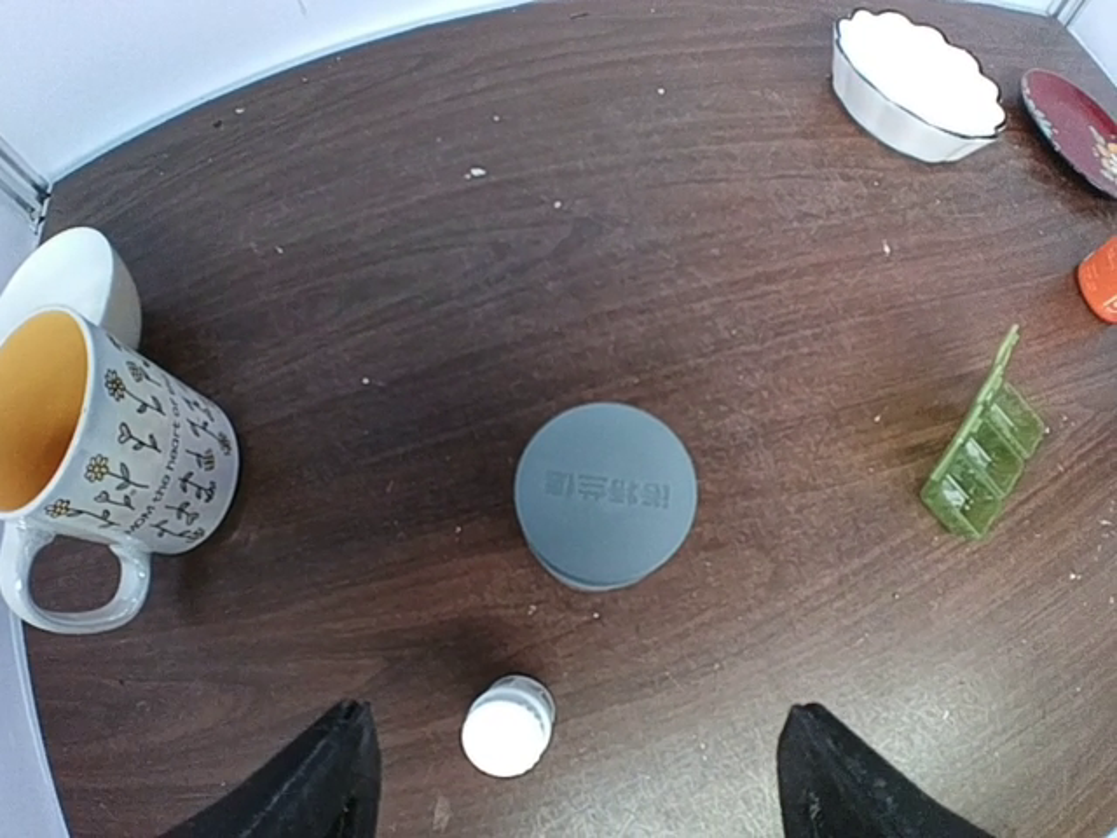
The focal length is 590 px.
**Question:** In this image, is the grey-capped bottle narrower than 20mm?
**Answer:** No.

**Question:** Quick check: how far is the flowered mug @ (96,461) from the grey-capped bottle @ (606,494)?
**Answer:** Approx. 183mm.

**Question:** Tell me how far into the scene the grey-capped bottle sits, measured from the camera.
**Answer:** Approx. 162mm.

